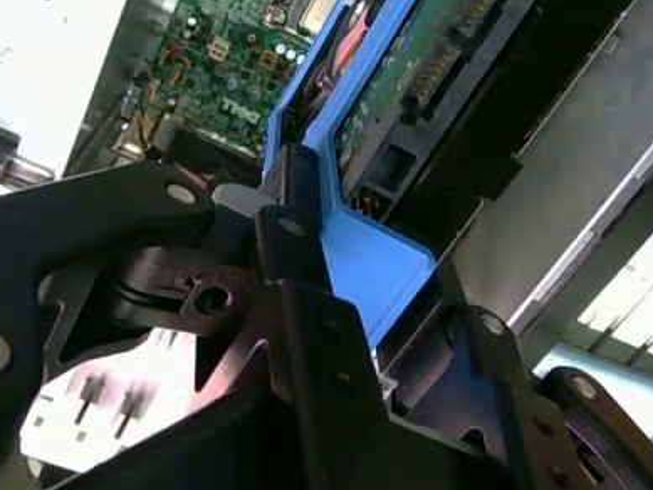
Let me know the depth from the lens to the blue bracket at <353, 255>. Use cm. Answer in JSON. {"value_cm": 12.9}
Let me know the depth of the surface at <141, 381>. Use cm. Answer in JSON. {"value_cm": 56.4}
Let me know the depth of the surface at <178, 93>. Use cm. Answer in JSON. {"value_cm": 43.1}
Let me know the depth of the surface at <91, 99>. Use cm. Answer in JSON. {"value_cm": 29.3}
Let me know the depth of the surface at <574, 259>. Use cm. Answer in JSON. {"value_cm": 32.8}
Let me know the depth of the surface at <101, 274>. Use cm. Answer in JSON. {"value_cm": 10.0}
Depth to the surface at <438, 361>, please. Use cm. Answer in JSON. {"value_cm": 12.7}
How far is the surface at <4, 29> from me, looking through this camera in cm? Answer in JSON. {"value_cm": 27.3}
